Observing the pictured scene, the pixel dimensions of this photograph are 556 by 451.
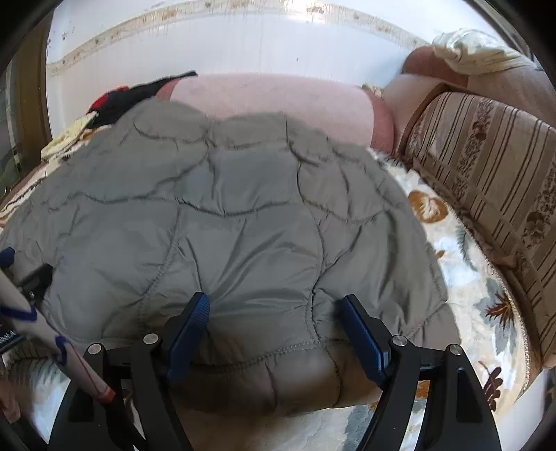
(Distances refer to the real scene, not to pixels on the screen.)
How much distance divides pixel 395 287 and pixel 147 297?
145 millimetres

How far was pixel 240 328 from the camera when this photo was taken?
0.095 metres

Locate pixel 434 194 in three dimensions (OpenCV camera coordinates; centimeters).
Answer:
(38.6, -11.1, 40.4)

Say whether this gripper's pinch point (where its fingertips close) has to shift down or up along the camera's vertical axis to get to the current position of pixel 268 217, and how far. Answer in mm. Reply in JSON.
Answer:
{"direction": "up", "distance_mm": 50}

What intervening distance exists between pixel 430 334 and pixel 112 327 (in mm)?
184

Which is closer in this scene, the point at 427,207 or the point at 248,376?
the point at 248,376

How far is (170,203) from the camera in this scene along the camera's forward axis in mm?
131

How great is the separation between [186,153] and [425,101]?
0.732 meters

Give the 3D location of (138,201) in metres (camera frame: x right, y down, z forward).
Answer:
(-0.094, -0.027, 0.124)

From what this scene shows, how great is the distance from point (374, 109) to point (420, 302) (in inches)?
25.94

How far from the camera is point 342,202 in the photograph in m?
0.160

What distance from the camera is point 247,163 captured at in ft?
0.530

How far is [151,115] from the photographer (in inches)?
7.26

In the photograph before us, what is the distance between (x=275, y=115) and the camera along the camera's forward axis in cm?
23.8

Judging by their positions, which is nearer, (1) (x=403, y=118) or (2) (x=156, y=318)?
(2) (x=156, y=318)

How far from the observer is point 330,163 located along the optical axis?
188 mm

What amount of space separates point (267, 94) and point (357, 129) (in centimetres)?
28.4

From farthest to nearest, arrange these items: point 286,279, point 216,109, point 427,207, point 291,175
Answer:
point 216,109
point 427,207
point 291,175
point 286,279

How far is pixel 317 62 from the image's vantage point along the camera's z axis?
61.7cm

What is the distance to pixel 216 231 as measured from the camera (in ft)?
0.391

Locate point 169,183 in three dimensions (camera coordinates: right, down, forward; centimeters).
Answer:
(-7.9, -4.2, 14.2)

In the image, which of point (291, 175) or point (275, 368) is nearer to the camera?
point (275, 368)

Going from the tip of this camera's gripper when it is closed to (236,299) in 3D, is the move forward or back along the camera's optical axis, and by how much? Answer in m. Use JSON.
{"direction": "back", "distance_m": 0.030}

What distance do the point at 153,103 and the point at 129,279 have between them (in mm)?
231

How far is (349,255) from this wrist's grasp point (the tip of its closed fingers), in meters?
0.053

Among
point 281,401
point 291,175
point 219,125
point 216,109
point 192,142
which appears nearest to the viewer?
point 281,401

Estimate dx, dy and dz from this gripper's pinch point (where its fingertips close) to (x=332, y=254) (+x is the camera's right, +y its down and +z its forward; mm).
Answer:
(35, -28, 0)
